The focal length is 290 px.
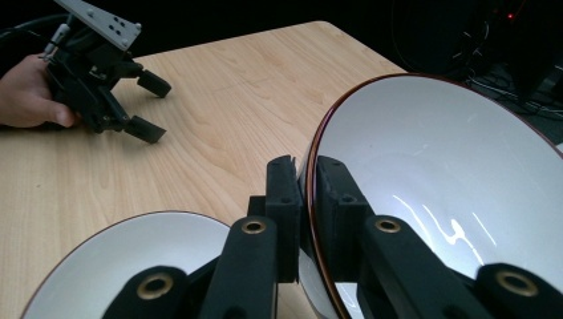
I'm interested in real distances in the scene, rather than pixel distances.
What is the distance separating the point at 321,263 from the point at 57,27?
1.208ft

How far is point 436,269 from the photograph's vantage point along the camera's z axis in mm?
55

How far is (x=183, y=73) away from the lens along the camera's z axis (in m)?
0.458

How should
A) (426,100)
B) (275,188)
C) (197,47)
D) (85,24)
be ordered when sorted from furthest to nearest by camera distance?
(197,47) > (85,24) > (426,100) > (275,188)

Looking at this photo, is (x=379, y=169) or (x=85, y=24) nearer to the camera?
(x=379, y=169)

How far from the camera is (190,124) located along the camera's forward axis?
1.235 ft

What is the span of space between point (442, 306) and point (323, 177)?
0.162 ft

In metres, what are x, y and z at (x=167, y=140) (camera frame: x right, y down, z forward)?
(-0.139, -0.023, 0.354)

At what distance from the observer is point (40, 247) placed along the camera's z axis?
254 millimetres

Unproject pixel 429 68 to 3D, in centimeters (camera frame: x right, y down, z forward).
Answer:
(76.6, -46.8, 148.1)

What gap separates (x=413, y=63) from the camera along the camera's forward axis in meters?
1.489

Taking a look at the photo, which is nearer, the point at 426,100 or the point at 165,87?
the point at 426,100

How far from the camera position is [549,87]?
74.77 inches

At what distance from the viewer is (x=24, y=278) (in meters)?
0.236

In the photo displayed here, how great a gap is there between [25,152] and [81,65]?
0.129 m

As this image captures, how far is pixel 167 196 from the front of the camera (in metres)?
0.298

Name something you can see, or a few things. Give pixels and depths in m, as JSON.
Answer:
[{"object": "white bowl", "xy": [438, 180], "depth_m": 0.183}]

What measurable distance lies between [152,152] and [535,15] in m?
2.184
